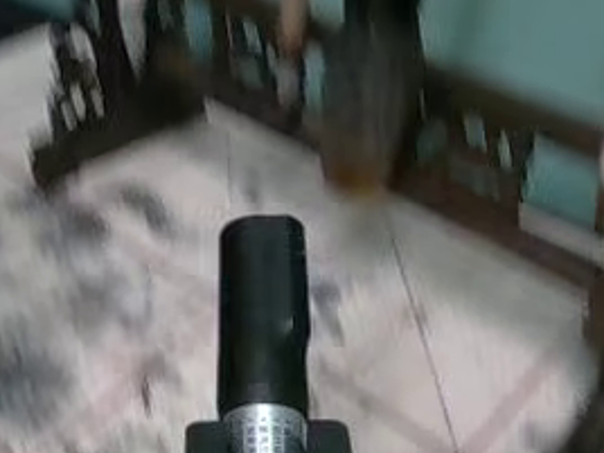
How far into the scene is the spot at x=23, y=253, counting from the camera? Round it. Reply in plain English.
The spot at x=23, y=253 sits 30 centimetres from the camera.
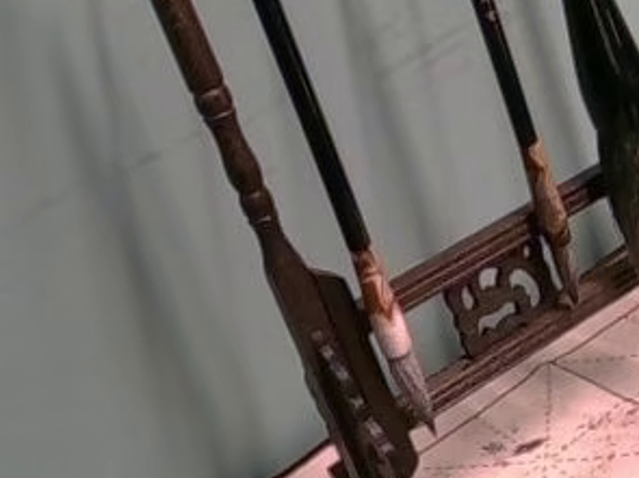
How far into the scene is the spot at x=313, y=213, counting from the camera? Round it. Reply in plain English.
The spot at x=313, y=213 sits 35 centimetres from the camera.
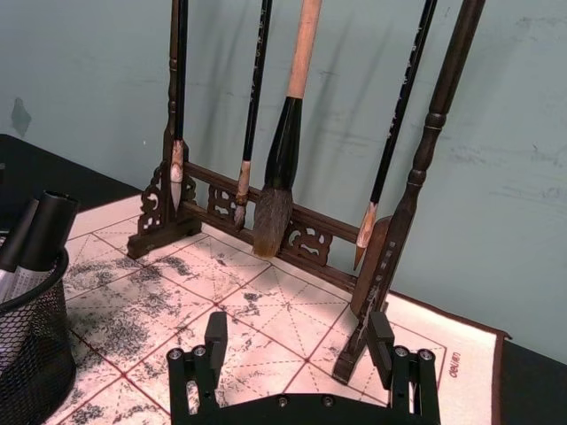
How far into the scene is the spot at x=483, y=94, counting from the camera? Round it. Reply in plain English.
The spot at x=483, y=94 sits 32 centimetres from the camera.
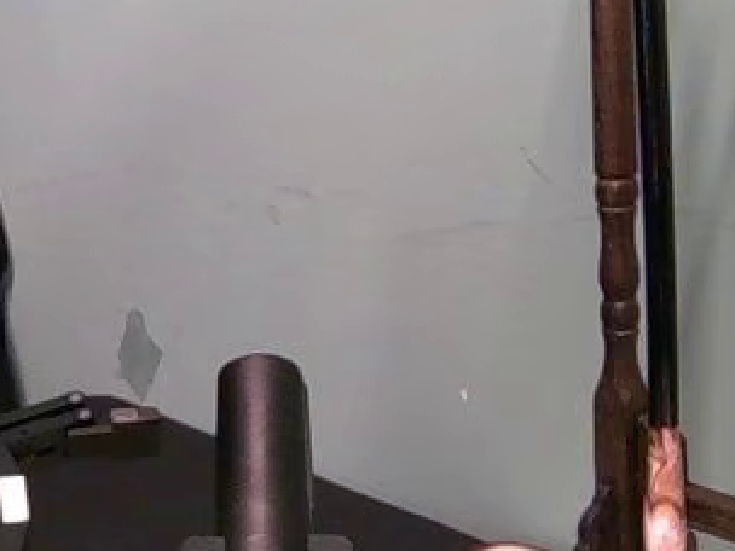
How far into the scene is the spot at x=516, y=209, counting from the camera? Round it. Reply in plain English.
The spot at x=516, y=209 sits 48 centimetres from the camera.
